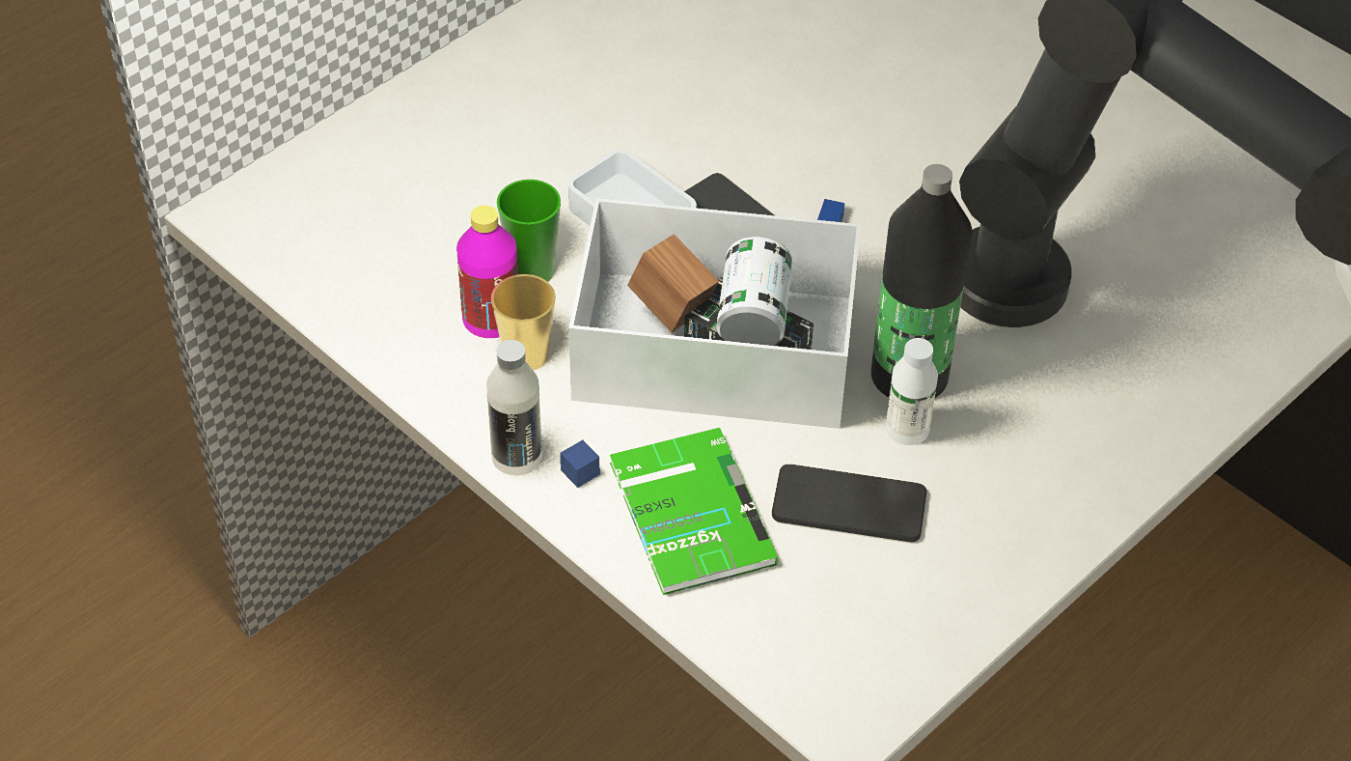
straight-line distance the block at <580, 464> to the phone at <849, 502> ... 1.0 ft
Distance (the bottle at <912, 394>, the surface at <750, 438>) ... 0.6 ft
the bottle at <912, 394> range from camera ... 8.0 ft
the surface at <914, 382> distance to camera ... 8.0 ft
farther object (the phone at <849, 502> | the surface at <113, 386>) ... the surface at <113, 386>
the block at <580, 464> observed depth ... 8.0 ft
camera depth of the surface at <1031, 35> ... 9.7 ft
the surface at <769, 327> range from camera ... 8.1 ft
